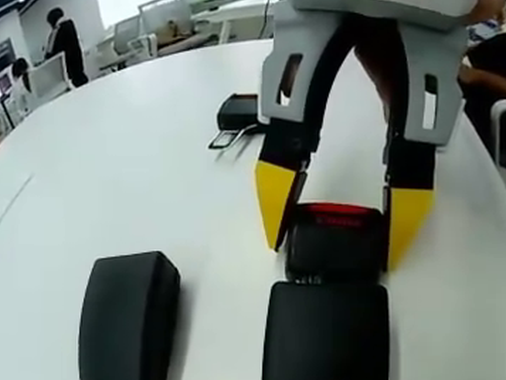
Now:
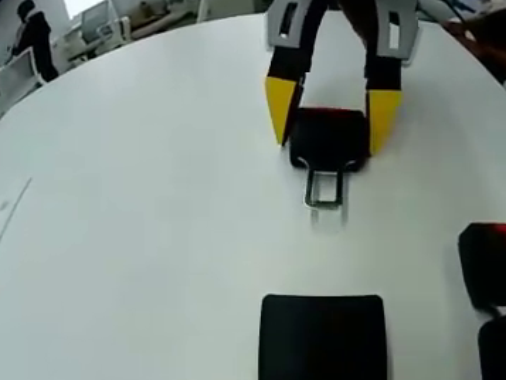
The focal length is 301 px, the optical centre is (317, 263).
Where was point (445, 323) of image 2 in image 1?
[254, 300]
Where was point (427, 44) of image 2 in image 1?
hidden
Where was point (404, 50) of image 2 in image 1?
moved
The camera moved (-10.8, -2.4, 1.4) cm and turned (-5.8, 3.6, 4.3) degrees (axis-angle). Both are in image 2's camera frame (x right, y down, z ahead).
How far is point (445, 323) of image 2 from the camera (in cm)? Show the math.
In image 1: (254, 300)
Lens distortion: too large to triangulate
Depth ≈ 14.2 cm
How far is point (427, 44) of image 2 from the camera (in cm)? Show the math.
In image 1: hidden, so can't triangulate
Depth ≈ 33.8 cm
